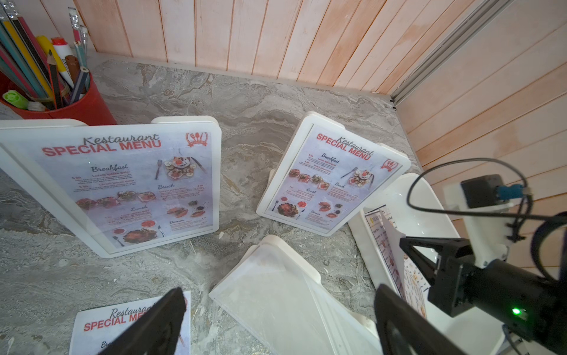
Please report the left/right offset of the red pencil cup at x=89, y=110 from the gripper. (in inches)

left 10.1

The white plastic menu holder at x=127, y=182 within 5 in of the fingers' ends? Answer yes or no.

No

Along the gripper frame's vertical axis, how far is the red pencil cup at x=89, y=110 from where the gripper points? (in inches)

up 1.9

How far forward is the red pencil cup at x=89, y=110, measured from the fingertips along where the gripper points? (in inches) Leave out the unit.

8.6

